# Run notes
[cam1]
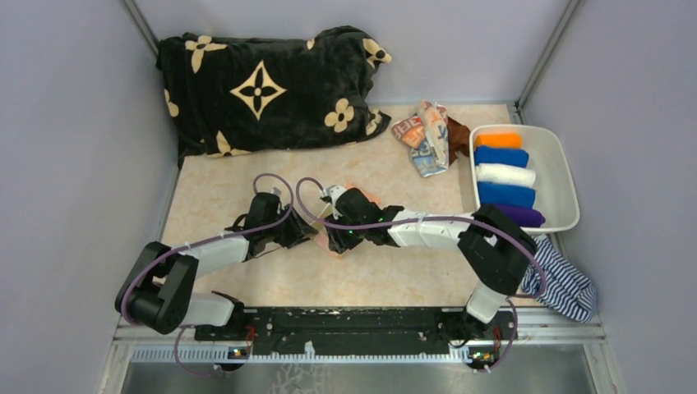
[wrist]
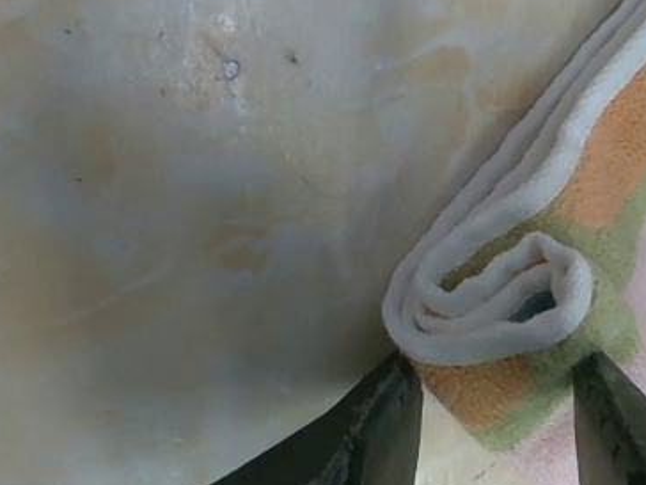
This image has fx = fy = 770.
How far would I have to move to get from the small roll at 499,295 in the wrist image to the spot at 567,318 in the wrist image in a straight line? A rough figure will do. 12 mm
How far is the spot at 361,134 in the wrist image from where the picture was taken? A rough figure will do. 126 mm
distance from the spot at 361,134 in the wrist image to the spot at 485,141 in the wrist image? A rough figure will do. 27 mm
